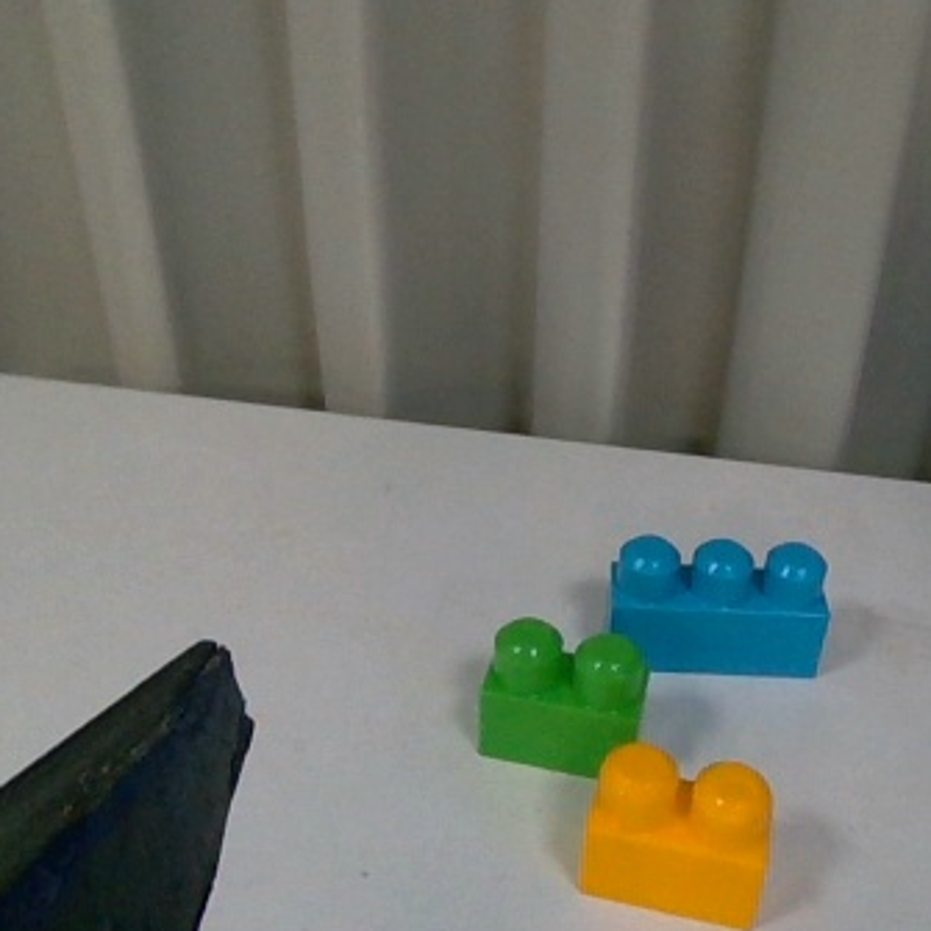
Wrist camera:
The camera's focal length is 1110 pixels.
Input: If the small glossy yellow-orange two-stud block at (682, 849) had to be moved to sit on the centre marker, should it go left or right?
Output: Left.
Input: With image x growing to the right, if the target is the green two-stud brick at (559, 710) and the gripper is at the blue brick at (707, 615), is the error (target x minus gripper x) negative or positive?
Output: Negative.
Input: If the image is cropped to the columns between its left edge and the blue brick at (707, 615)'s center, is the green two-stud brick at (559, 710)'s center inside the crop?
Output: Yes.
